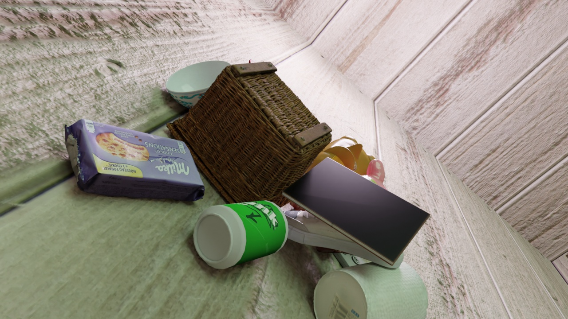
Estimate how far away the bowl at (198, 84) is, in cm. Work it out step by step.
Edge pixels: (220, 60), (181, 105)
True size ~ 12.6 cm
Size in the image = sqrt((220 - 181)**2 + (105 - 60)**2) = 60 px
Focal length ~ 410 px
Depth = focal length * true size / size in the image = 410 * 12.6 / 60 = 86.1 cm
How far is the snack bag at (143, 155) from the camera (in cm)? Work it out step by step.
Edge pixels: (68, 153), (199, 172)
True size ~ 18.9 cm
Size in the image = sqrt((199 - 68)**2 + (172 - 153)**2) = 132 px
Depth = focal length * true size / size in the image = 410 * 18.9 / 132 = 58.7 cm
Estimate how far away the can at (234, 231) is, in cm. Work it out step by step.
Edge pixels: (194, 244), (285, 216)
True size ~ 14.3 cm
Size in the image = sqrt((285 - 194)**2 + (244 - 216)**2) = 95 px
Depth = focal length * true size / size in the image = 410 * 14.3 / 95 = 61.7 cm
